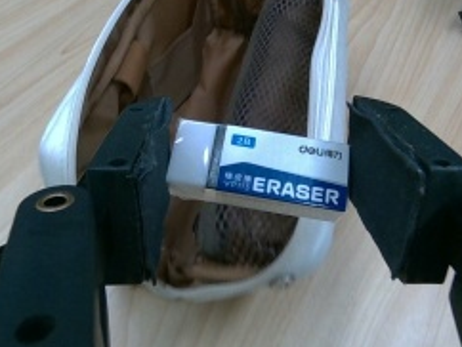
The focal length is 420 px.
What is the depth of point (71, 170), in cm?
15.1
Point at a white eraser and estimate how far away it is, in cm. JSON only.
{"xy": [243, 166], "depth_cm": 10.3}
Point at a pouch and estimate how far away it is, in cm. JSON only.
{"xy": [212, 44], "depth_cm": 32.0}
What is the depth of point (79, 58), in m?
0.319
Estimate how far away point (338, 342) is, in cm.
20.4
